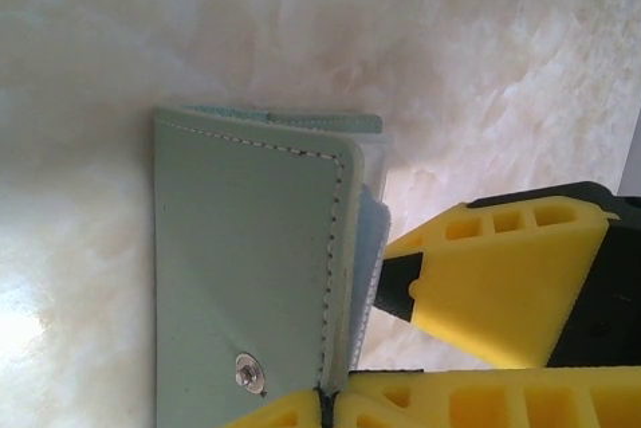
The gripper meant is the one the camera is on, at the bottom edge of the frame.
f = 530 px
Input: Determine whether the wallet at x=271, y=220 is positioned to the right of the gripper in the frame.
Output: nope
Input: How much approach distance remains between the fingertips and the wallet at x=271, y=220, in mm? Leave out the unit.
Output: 17
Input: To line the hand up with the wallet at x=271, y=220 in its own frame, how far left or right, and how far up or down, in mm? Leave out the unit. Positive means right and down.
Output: [-10, -32]
